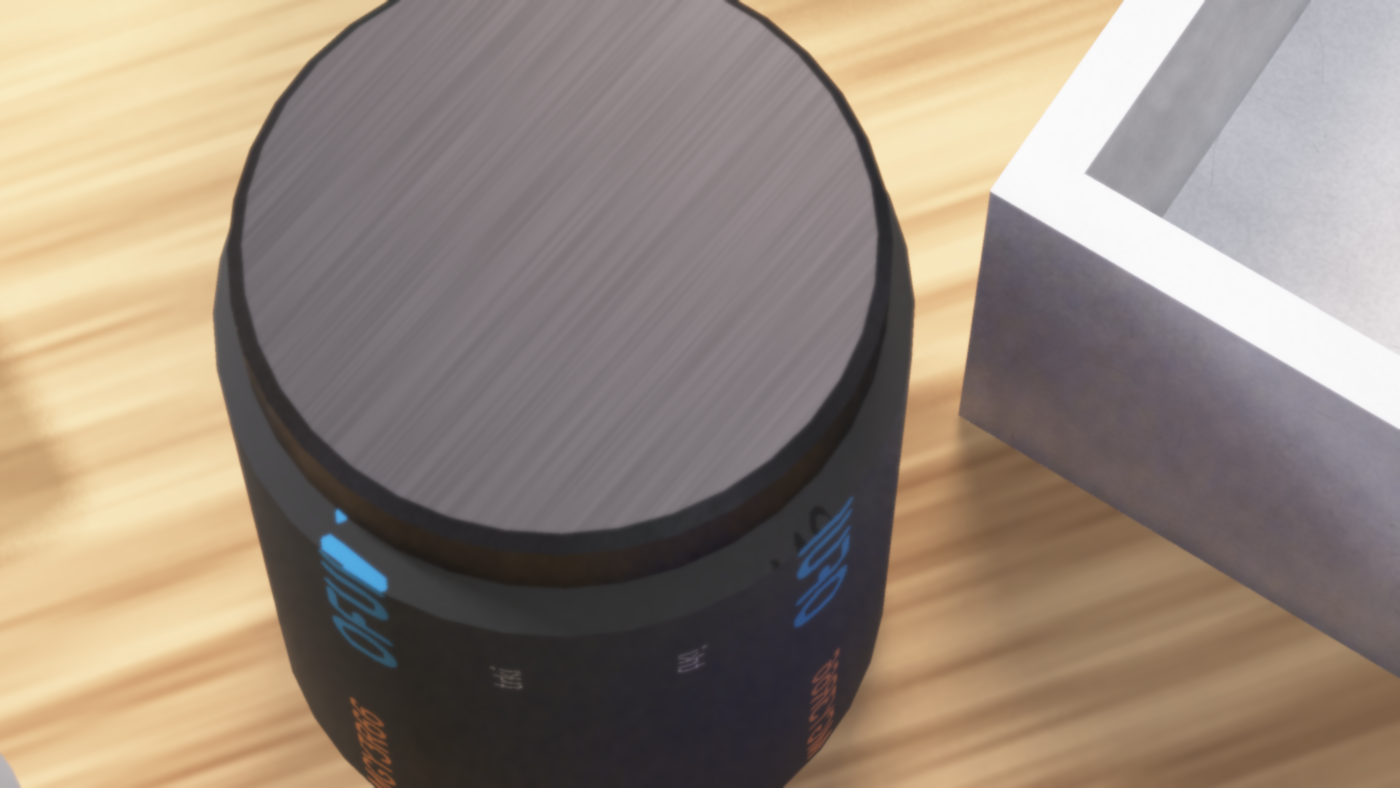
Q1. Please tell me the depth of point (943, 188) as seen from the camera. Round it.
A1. approx. 66 cm

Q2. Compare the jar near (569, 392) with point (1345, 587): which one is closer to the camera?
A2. the jar near (569, 392)

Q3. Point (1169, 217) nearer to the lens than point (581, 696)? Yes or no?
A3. no

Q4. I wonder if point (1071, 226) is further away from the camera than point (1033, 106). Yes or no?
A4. no

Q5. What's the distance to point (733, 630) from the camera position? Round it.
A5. approx. 54 cm

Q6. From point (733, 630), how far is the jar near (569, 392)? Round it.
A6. approx. 4 cm

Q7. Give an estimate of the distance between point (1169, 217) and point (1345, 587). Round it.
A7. approx. 7 cm

